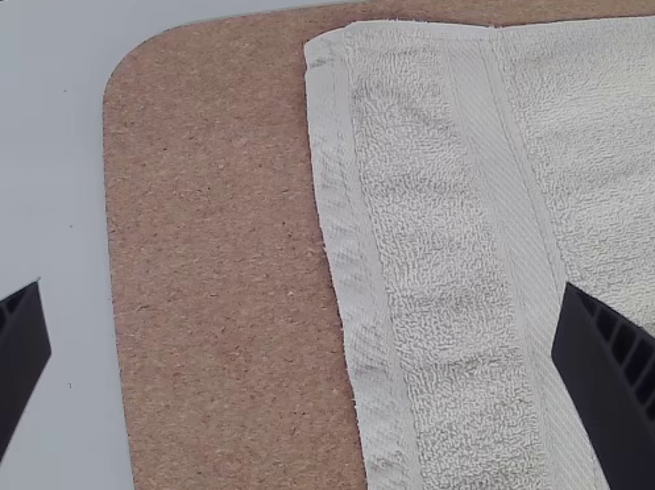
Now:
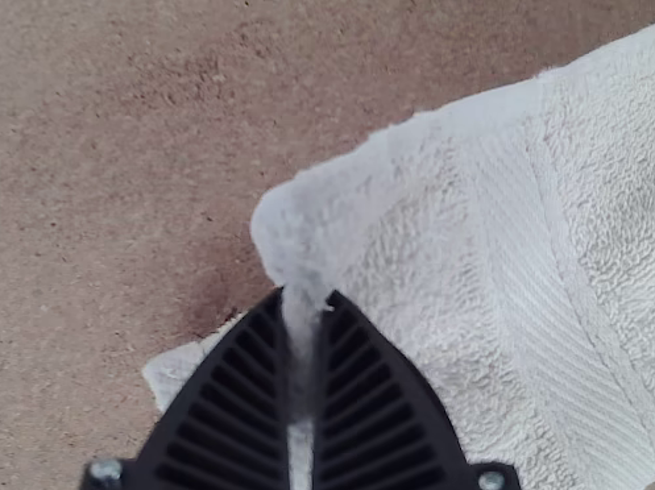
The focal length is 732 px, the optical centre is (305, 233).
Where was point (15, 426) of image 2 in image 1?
[298, 475]
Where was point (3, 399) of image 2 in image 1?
[290, 454]
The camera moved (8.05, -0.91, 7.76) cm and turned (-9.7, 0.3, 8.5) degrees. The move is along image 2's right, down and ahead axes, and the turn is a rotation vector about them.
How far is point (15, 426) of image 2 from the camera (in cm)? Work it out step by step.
Match in image 1: (298, 475)
Lens distortion: too large to triangulate
Depth by eye ~ 16.9 cm
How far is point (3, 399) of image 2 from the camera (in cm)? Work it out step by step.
Match in image 1: (290, 454)
Lens distortion: too large to triangulate
Depth by eye ~ 17.0 cm
